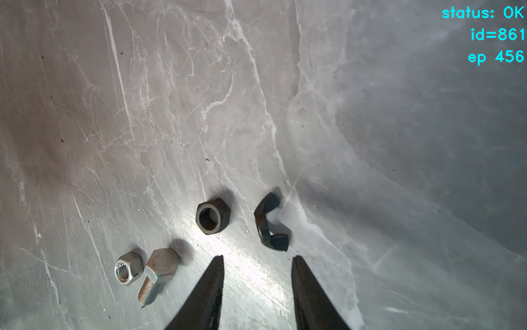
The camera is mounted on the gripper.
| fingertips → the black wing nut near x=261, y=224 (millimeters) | 34 |
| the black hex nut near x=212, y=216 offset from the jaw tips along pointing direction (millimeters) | 56 |
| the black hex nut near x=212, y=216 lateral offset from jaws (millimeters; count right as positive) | -36 |
